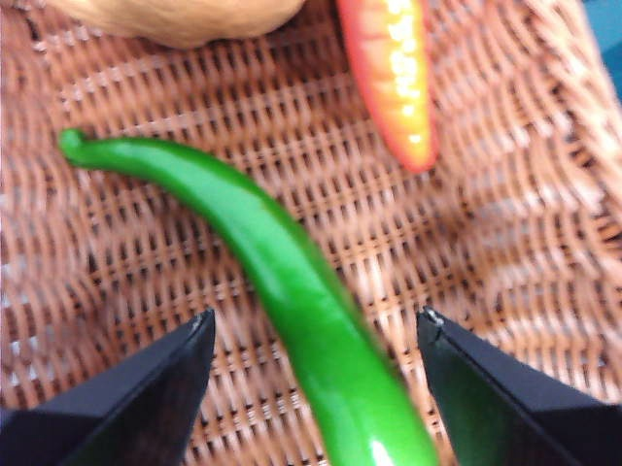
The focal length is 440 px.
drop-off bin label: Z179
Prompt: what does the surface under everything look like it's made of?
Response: woven wicker

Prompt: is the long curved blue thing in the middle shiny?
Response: it's shiny, but green, not blue

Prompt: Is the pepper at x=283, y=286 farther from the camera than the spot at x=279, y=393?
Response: Nope.

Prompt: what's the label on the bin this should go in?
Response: the drop-off bin is labelled Z179.

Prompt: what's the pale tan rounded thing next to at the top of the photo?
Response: it's next to the red and yellow pointed thing.

